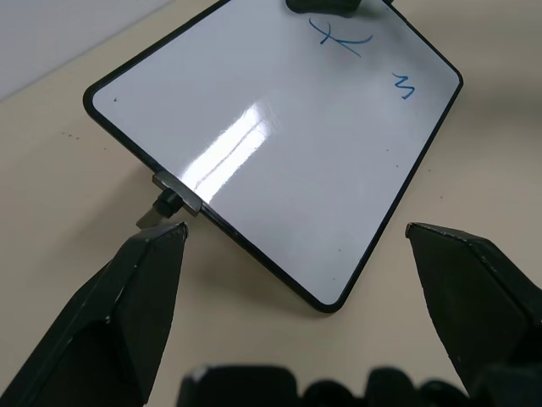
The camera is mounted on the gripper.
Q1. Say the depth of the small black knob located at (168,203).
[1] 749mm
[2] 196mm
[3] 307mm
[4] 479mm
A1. 2

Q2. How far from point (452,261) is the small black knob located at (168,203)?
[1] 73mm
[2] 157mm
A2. 2

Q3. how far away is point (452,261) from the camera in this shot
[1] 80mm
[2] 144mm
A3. 1

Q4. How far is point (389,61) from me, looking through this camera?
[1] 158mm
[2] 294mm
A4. 2

